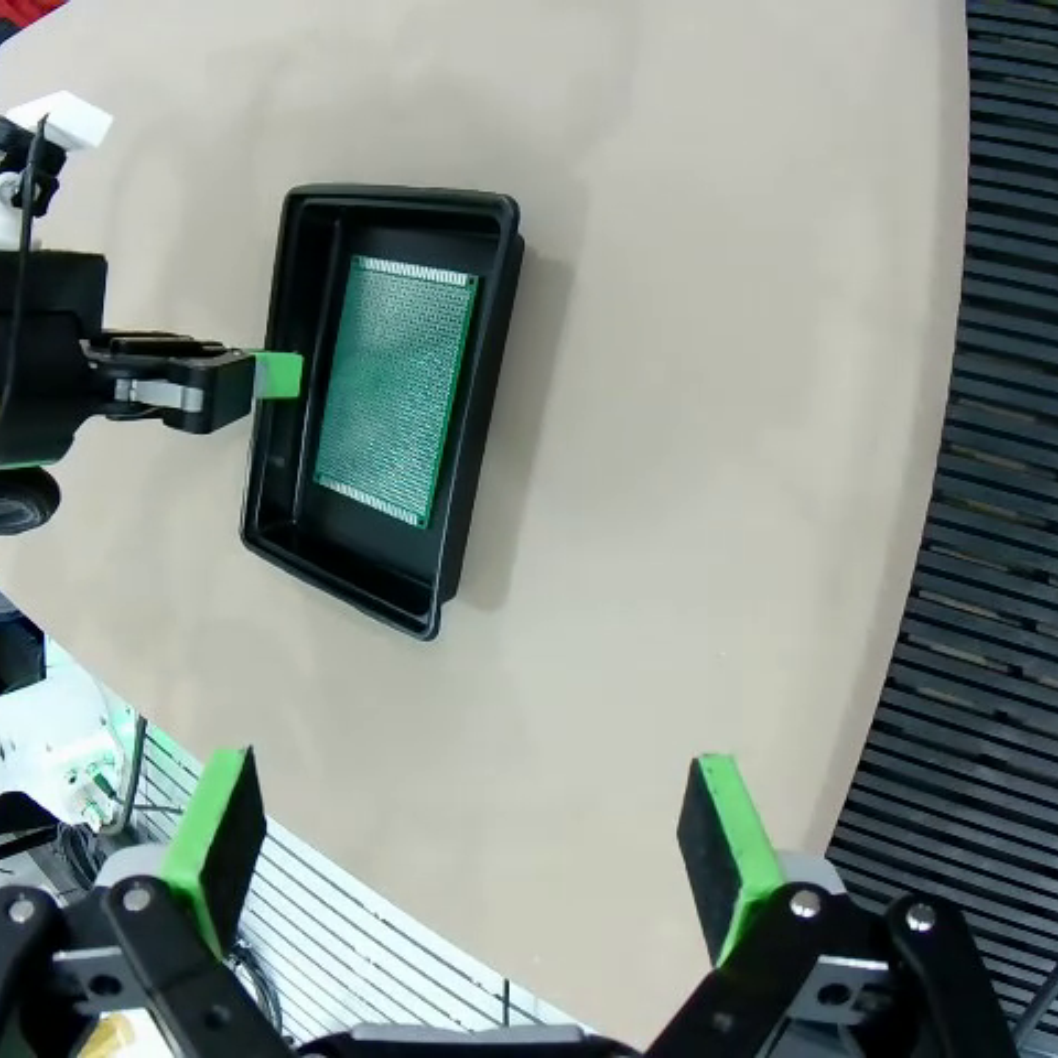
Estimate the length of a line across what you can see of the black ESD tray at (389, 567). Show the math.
True span ≈ 19.0 cm
Edge pixels: (349, 603), (409, 189)
Span in pixels = sqrt((409 - 349)^2 + (603 - 189)^2) = 418 px
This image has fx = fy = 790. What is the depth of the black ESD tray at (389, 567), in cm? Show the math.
Distance from the camera = focal length * true span / span in pixels = 790 * 19.0 / 418 = 35.9 cm
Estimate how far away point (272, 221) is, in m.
0.410
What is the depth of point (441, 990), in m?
0.610
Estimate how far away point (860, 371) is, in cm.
24.7
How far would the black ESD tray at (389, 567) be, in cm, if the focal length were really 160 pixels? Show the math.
Distance from the camera = focal length * true span / span in pixels = 160 * 19.0 / 418 = 7.3 cm
